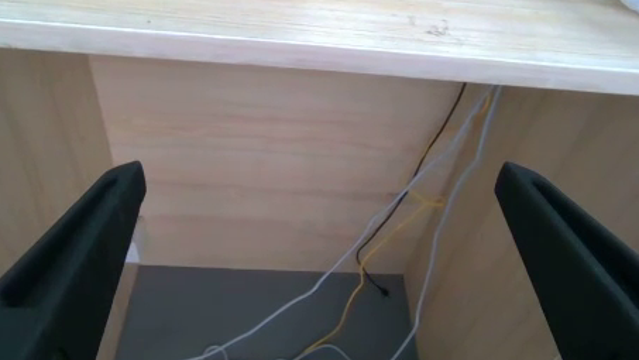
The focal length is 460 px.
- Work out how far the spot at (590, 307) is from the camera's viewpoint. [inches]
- 3.7 in.
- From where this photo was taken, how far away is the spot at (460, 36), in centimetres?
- 31.3 cm.
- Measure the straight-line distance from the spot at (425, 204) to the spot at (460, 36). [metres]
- 0.803 m.
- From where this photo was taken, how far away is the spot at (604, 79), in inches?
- 12.1 in.
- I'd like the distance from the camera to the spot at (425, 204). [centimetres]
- 108.8 cm.
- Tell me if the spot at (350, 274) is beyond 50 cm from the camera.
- Yes.
